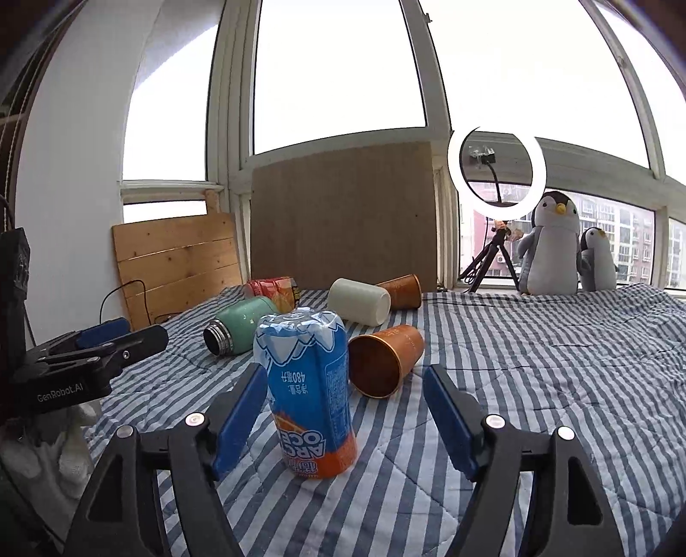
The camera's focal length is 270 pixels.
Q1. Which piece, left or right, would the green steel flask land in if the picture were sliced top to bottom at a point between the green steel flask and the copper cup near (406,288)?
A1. Left.

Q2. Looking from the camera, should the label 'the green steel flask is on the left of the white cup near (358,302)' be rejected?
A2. No.

